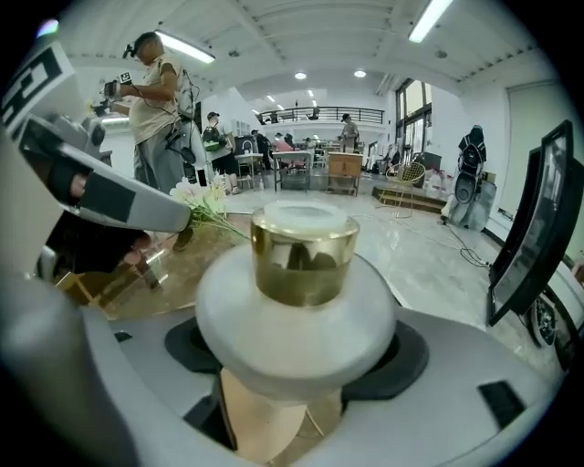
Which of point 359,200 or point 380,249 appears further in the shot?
point 359,200

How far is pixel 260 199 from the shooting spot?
2.260 metres

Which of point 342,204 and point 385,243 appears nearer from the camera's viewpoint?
point 385,243

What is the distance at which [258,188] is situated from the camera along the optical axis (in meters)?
2.986

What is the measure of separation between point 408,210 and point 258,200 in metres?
2.427

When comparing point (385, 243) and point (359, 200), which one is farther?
point (359, 200)

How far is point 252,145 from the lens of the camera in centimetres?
282.6

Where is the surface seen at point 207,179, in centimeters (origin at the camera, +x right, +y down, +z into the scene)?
(-200.0, -124.8, 288.6)

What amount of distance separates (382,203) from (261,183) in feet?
7.960

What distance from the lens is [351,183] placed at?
8.029 feet

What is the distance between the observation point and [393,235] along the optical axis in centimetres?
110.7

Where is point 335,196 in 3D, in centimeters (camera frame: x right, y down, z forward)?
(77.9, -62.3, 235.7)

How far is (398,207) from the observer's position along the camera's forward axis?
1886 millimetres

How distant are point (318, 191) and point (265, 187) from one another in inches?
50.43

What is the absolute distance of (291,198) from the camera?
2238mm

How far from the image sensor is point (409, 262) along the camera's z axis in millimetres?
783

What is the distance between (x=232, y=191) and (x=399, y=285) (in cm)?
304.0

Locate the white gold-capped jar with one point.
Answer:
(297, 314)
